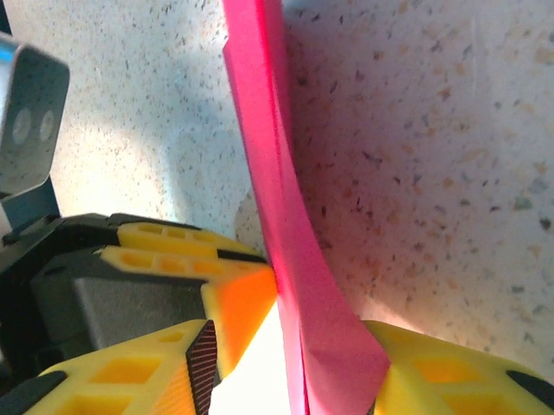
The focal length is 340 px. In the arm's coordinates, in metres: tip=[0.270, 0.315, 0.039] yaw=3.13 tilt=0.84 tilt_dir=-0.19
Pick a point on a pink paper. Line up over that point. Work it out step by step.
Pink paper: at (338, 365)
Spot straight below the gripper: (352, 293)
Gap right in the picture ≈ 0.020 m, ignoring height (the point only appears left of the landing spot because of the viewpoint)
Gap up in the picture ≈ 0.004 m
Picture right, in the arm's axes = (cos(yaw), sin(yaw)) = (cos(3.13), sin(3.13)) = (-1.000, 0.012)
Picture up, in the arm's axes = (-sin(yaw), cos(yaw)) = (-0.012, -1.000)
Move = gap right × picture right + gap up × picture up = 0.020 × (-1.000, 0.012) + 0.004 × (-0.012, -1.000) = (-0.020, -0.004) m
New position = tip + move = (0.270, 0.315) + (-0.020, -0.004) = (0.250, 0.311) m
Length of the move = √((-0.020)² + (-0.004)²) = 0.02040 m
Lined up before moving (within 0.02 m)? 0.02040 ≥ 0.02, so no
